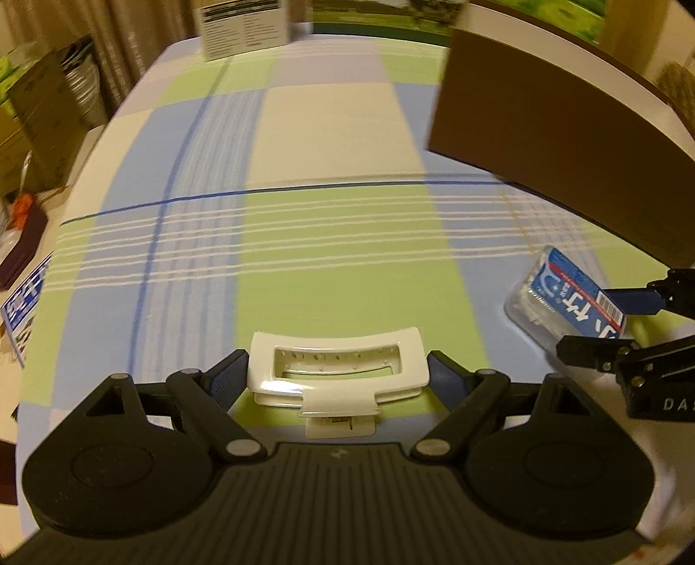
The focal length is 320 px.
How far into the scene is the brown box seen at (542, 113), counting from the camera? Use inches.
Roughly 7.3 inches.
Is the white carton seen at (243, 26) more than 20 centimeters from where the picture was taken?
yes
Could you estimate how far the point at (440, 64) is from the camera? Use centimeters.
Around 37.2 centimeters.
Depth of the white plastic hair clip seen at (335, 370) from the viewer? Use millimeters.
Somewhere near 154 millimeters.
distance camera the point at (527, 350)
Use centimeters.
Depth: 17.8 centimeters.
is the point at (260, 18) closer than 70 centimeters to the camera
yes
